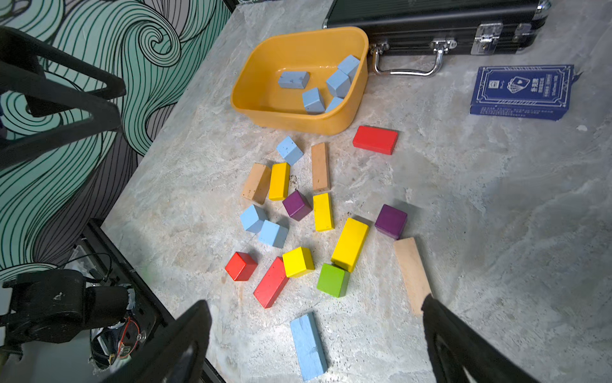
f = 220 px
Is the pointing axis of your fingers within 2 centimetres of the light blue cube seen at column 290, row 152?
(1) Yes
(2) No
(2)
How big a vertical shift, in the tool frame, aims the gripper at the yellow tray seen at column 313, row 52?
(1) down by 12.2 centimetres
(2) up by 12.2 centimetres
(2)
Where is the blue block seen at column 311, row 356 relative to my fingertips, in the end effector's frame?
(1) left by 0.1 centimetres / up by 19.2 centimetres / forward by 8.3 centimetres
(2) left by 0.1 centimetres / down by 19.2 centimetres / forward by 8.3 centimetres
(2)
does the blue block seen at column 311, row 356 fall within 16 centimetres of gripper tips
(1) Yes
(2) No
(2)
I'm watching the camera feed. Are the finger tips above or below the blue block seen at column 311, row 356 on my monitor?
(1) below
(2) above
(2)
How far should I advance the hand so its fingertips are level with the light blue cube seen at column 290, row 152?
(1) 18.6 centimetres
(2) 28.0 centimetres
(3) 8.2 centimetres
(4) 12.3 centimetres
(2)
